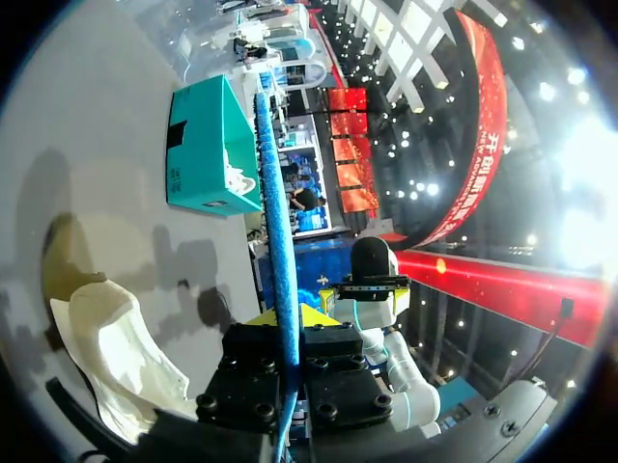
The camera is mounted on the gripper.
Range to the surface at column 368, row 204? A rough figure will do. 23 ft.
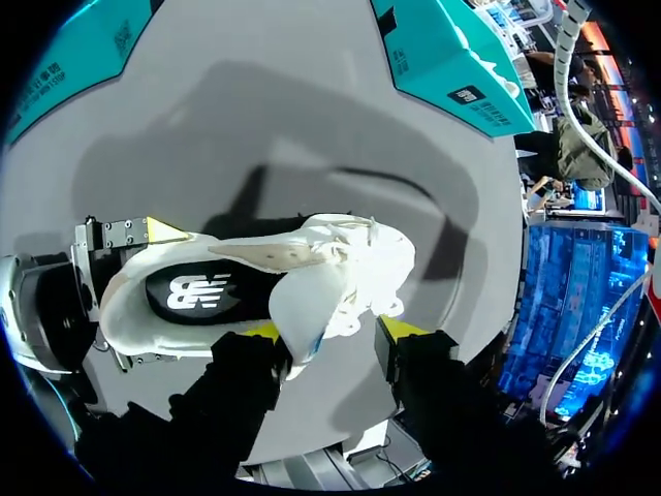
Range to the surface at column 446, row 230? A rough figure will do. 1 ft.
